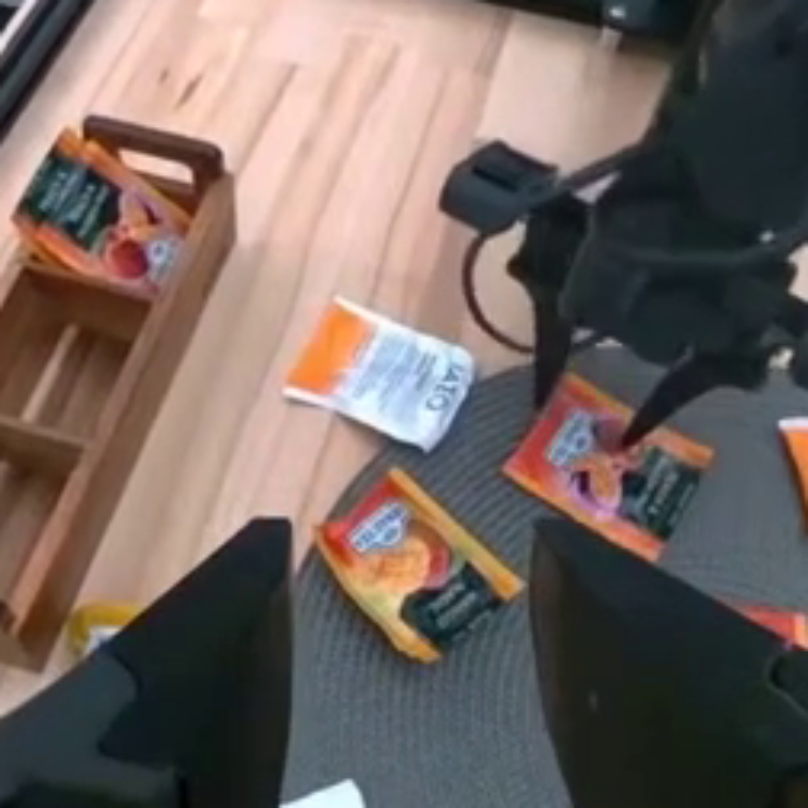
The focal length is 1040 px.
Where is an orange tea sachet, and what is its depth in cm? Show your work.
Position in the image: (424, 578)
Endpoints: (357, 503), (469, 626)
Span in pixels = √((469 − 357)² + (626 − 503)²) = 166 px
Real span ≈ 6.9 cm
Distance from the camera = focal length × real span / span in pixels = 1040 × 6.9 / 166 = 43.2 cm
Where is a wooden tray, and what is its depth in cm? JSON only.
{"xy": [11, 505], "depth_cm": 45.1}
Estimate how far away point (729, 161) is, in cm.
30.0
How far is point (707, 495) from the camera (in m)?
0.469
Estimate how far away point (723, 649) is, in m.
0.074
